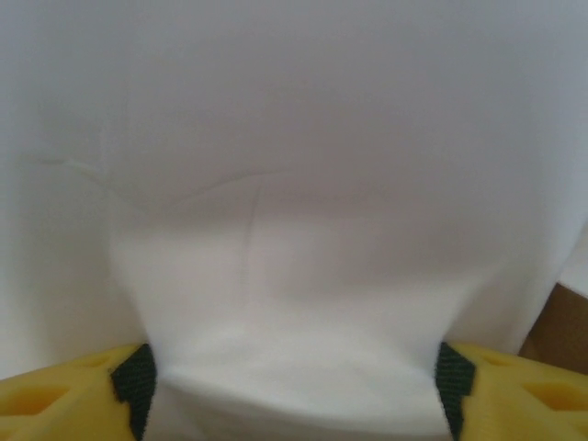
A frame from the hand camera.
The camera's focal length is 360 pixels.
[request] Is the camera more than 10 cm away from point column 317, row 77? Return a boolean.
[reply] false
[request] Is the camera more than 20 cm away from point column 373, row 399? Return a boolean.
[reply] false
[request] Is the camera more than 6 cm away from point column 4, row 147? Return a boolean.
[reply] true
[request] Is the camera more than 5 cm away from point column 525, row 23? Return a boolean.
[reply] true
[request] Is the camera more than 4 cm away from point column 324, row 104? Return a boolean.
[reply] true
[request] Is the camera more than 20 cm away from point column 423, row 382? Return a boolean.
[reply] false
